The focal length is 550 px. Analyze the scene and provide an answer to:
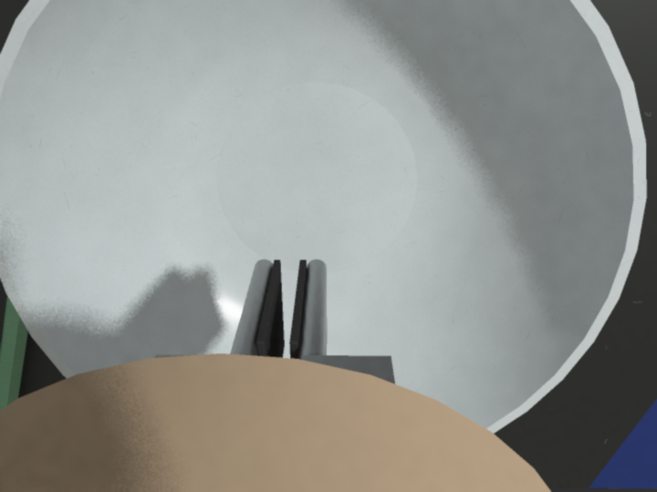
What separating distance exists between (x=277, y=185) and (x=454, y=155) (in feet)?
0.192

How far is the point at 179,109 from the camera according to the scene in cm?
16.9

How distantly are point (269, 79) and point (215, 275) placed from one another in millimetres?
70

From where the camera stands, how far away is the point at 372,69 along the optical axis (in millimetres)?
167

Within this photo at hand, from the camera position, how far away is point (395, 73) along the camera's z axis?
167mm

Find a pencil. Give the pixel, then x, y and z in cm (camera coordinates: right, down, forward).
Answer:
[11,355], at (-11.9, 4.1, 20.8)

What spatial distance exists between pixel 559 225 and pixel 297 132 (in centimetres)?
8.4

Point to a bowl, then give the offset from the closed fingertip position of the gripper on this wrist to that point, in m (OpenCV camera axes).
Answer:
(334, 158), offset (0.010, -0.042, 0.051)

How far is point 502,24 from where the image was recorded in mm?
139

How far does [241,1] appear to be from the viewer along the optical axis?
148 millimetres

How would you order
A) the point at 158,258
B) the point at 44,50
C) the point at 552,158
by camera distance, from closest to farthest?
1. the point at 44,50
2. the point at 552,158
3. the point at 158,258

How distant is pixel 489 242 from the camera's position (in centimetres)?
18.0

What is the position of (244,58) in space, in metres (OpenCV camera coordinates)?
(-0.025, -0.056, 0.165)

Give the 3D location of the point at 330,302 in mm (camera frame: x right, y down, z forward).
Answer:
(1, 20, 201)

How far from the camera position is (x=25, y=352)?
21.8cm

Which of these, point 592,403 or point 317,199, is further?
point 592,403

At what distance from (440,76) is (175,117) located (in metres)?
0.081

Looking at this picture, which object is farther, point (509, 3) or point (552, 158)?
point (552, 158)

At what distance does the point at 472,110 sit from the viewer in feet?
0.544
